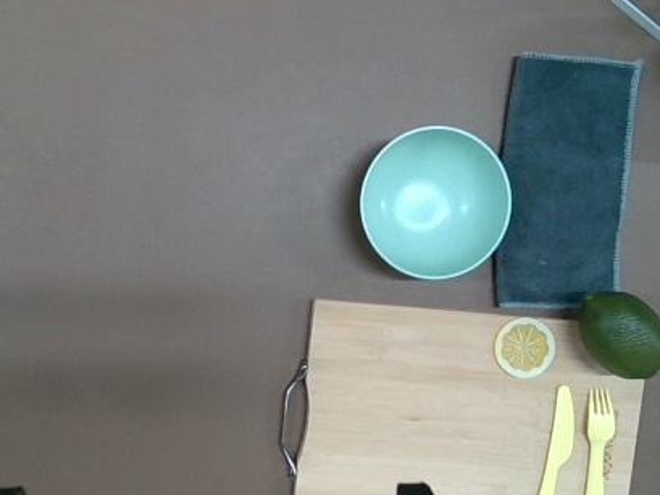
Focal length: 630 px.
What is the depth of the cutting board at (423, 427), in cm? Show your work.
Real size ≈ 32.0 cm
Opposite edges: (307, 418), (634, 444)
Size in pixels = √((634 - 307)² + (444 - 418)²) = 328 px
Distance = focal length × real size / size in pixels = 630 × 32.0 / 328 = 61.5 cm
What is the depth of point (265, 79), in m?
0.578
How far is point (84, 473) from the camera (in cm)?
60.3
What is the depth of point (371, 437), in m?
0.595
